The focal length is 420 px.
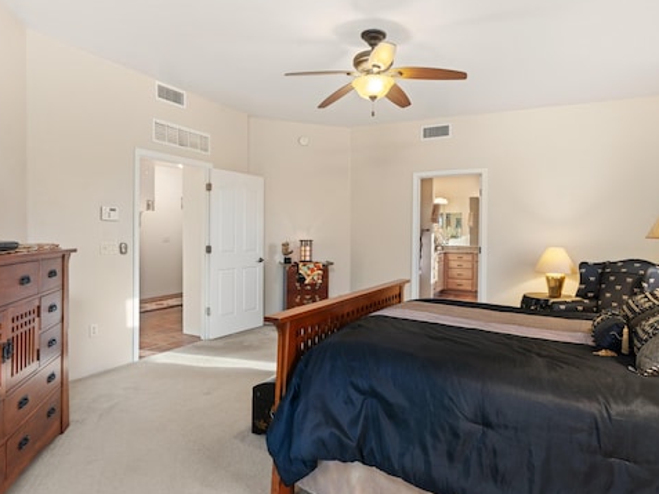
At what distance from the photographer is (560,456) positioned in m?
1.34

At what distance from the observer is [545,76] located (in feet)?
13.2

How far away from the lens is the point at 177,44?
3.45 m

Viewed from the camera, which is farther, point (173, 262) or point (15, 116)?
point (173, 262)

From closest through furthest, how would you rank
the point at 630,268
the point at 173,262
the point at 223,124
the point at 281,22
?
the point at 281,22 → the point at 630,268 → the point at 223,124 → the point at 173,262

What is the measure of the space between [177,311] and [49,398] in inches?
169

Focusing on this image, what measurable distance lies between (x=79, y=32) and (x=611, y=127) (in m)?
5.20

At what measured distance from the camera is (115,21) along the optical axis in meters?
3.08

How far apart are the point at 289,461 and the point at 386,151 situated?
4.70 m

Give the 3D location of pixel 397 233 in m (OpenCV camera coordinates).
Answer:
(0.92, -0.17, 5.77)

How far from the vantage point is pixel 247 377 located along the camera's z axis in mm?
3606

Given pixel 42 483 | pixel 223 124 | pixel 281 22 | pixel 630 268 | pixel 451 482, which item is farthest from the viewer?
pixel 223 124

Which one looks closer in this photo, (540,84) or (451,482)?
(451,482)

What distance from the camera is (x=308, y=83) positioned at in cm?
430

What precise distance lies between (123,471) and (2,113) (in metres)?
2.54

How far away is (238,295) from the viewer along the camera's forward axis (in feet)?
16.9

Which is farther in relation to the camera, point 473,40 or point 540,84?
point 540,84

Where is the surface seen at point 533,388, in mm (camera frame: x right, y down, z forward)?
(686, 476, 1422)

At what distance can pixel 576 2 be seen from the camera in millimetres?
2762

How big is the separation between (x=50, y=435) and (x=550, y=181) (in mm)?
5191

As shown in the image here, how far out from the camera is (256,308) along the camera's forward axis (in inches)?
214

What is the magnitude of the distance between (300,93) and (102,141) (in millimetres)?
2017

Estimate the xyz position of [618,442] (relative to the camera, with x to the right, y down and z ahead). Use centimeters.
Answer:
(87, 59, 128)
